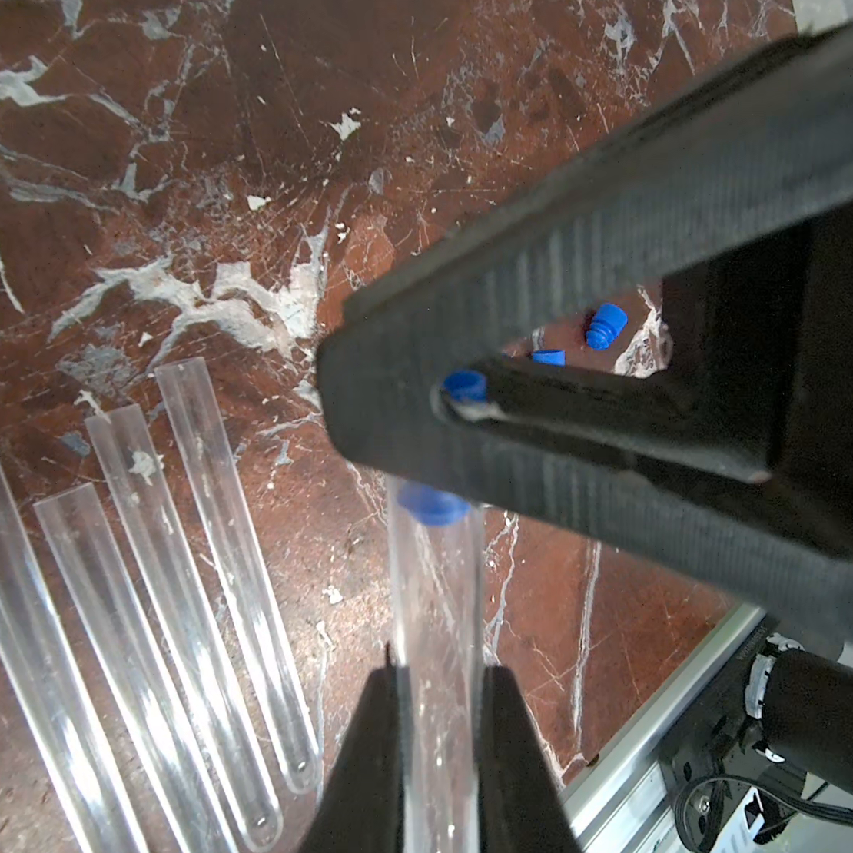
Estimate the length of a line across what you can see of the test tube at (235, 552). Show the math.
True size: about 15.6 cm
Edge pixels: (178, 362), (307, 791)
Apparent size = sqrt((307 - 178)^2 + (791 - 362)^2) = 448 px
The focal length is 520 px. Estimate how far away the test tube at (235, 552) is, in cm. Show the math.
Distance from the camera = focal length * true size / apparent size = 520 * 15.6 / 448 = 18.1 cm
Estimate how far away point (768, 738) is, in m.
0.318
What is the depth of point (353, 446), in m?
0.066
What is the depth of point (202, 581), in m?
0.179
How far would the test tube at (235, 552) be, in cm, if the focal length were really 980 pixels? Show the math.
Distance from the camera = focal length * true size / apparent size = 980 * 15.6 / 448 = 34.1 cm
